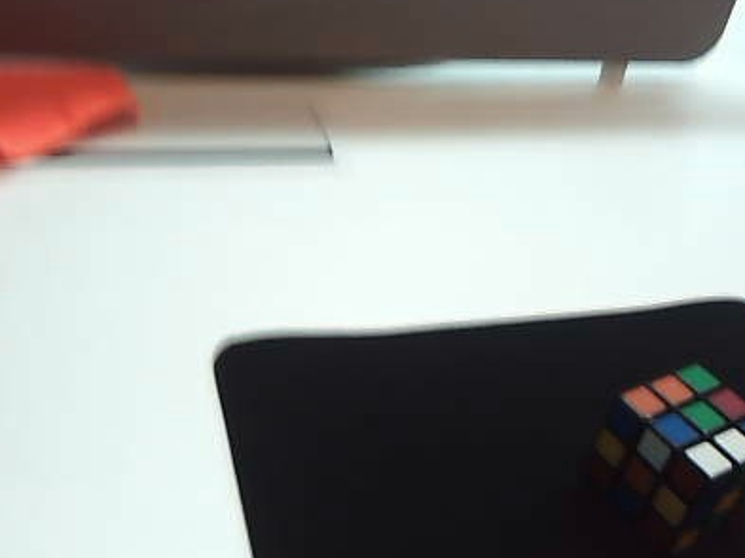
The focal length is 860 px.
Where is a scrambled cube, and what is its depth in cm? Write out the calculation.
Pixel: (683, 448)
Opposite edges: (618, 511), (736, 392)
Apparent size = √((736 − 618)² + (511 − 392)²) = 168 px
True size ≈ 7.9 cm
Distance from the camera = focal length × true size ÷ apparent size = 860 × 7.9 ÷ 168 = 40.4 cm
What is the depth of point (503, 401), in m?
0.470
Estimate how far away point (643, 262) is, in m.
0.603
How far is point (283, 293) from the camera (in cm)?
52.2
